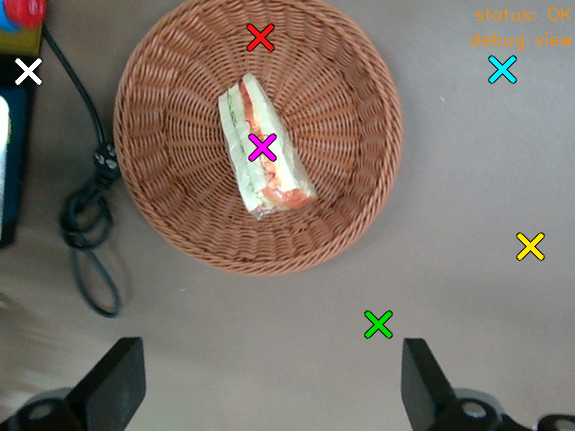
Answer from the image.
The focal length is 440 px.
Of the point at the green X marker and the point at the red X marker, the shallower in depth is the point at the red X marker.
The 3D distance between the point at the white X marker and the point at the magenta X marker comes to eleven inches.
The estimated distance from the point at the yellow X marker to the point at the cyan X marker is eight inches.
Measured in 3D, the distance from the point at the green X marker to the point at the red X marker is fourteen inches.
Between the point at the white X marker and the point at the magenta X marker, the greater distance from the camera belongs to the point at the white X marker.
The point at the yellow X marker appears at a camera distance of twenty inches.
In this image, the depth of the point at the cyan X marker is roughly eighteen inches.
